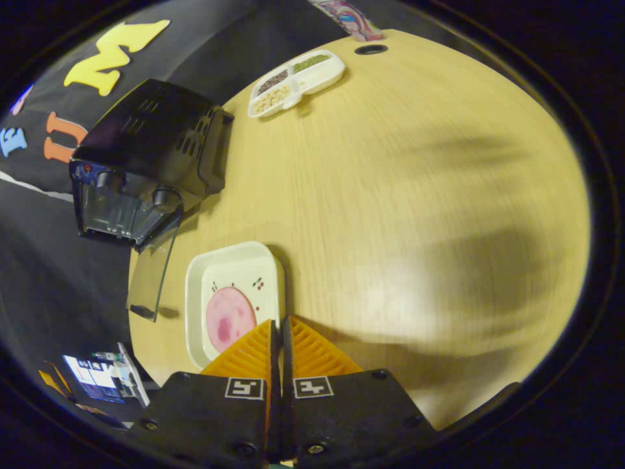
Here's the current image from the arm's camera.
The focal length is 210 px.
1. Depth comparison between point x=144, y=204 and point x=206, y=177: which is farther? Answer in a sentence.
Point x=144, y=204 is farther.
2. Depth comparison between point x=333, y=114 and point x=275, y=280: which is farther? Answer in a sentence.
Point x=333, y=114 is farther.
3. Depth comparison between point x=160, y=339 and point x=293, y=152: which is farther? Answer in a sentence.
Point x=160, y=339 is farther.
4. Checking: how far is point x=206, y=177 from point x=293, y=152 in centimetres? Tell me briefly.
Roughly 11.8 cm in a straight line.
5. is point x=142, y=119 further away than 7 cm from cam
yes
